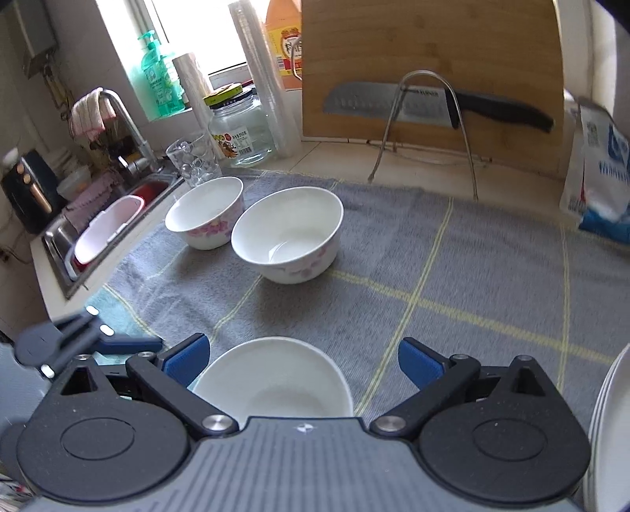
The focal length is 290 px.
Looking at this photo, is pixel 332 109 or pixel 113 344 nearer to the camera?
pixel 113 344

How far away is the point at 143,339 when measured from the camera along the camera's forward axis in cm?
19.3

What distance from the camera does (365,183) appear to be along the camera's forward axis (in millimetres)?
364

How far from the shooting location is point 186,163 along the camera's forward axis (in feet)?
1.383

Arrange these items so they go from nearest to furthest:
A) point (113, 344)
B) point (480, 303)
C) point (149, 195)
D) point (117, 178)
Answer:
point (113, 344) → point (480, 303) → point (149, 195) → point (117, 178)

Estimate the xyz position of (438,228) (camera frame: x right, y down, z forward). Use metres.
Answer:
(0.140, -0.042, 0.281)

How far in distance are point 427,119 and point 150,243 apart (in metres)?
0.424

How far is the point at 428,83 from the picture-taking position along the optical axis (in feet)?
0.852

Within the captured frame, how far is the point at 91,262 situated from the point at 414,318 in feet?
1.747

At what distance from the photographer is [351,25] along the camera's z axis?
0.912 feet

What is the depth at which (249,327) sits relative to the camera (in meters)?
0.258

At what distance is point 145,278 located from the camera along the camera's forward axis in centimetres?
34.5

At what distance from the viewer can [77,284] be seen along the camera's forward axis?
1.330ft

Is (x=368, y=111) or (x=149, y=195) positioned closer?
(x=368, y=111)

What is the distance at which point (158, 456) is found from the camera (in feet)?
0.141

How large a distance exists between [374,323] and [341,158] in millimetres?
293

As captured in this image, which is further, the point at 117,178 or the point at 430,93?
the point at 117,178

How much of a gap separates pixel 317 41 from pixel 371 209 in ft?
0.827

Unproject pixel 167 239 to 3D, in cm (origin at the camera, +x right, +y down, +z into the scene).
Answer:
(-20.6, -4.3, 40.5)

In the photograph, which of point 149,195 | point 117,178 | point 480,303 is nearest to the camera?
point 480,303

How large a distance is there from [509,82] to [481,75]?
34mm

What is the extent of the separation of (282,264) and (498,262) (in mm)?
203

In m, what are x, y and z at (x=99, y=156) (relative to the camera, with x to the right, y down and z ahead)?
(-0.843, -0.459, 0.916)
